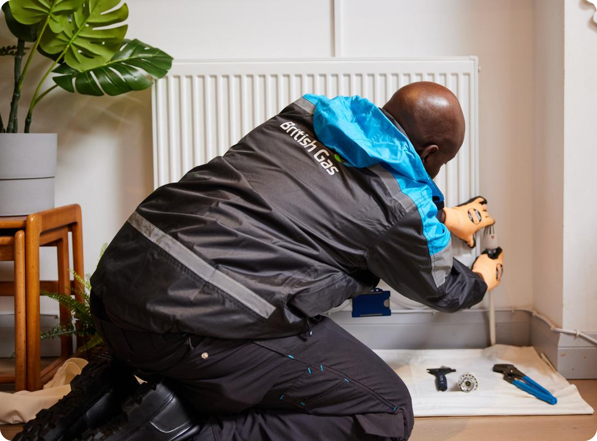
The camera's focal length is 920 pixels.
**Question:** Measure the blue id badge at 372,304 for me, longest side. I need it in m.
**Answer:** About 0.10m, I think.

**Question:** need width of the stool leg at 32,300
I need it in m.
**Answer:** About 0.03m, judging by the image.

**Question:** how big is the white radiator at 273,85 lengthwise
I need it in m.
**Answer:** I'd put the white radiator at 273,85 at 0.88m.

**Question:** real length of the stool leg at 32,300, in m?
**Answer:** 0.44m, roughly.

